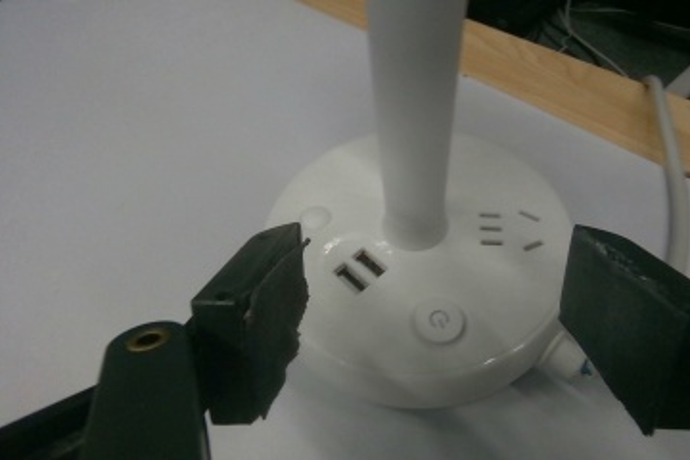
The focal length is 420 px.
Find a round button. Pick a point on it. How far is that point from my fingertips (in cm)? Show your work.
Where the fingertips would meet: at (425, 254), depth ~ 11.2 cm
Round button: at (439, 321), depth ~ 13.1 cm
Forward = object depth - fingertip depth = 13.1 - 11.2 = 1.9 cm
Right of the fingertips ~ 0.6 cm
Down from the fingertips ~ 2.2 cm
Total distance = sqrt(forward**2 + right**2 + down**2) = sqrt(1.9**2 + 0.6**2 + 2.2**2) = 3.0 cm
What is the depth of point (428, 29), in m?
0.090
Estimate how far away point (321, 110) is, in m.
0.252
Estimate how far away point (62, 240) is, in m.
0.198
